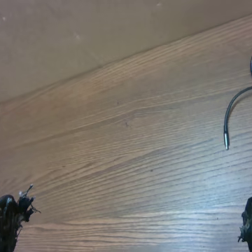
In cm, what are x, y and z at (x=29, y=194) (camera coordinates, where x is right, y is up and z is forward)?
(-23.7, -16.8, 56.8)

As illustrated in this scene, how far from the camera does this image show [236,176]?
0.388 m

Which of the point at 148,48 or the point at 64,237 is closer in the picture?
the point at 64,237

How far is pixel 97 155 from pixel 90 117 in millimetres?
103

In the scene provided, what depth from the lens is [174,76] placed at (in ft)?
1.665

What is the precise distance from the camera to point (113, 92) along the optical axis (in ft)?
1.853

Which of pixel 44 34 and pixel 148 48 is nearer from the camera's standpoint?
pixel 44 34

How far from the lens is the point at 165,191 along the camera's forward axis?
0.431 metres

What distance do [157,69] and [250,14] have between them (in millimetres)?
231

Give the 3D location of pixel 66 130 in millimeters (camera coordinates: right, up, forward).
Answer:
(-151, -11, 588)

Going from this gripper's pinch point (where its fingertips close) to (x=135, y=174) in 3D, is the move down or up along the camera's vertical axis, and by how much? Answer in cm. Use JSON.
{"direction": "down", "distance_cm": 6.4}

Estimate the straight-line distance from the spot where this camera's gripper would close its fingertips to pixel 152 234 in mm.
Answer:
364

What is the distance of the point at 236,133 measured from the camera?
0.412 meters

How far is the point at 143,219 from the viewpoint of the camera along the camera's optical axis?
431 millimetres

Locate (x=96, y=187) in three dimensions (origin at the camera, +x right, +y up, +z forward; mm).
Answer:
(-64, -133, 497)

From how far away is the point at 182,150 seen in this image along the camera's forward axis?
1.454 ft

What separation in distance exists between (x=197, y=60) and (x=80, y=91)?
310 millimetres

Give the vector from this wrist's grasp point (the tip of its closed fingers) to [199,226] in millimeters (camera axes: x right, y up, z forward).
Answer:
(124, -139, 292)

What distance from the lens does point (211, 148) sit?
0.421 meters

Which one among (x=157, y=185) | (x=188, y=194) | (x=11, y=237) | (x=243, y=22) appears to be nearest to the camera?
(x=11, y=237)

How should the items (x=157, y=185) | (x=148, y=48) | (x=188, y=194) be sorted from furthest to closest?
(x=148, y=48) > (x=157, y=185) > (x=188, y=194)

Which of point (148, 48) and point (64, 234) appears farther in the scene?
point (148, 48)

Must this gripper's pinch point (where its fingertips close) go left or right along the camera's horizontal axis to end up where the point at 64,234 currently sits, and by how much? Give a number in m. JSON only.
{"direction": "left", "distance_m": 0.136}

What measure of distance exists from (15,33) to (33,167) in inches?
12.72

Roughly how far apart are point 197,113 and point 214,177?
130mm

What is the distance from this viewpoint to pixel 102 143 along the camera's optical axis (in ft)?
1.731

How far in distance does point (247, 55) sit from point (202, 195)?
0.296 m
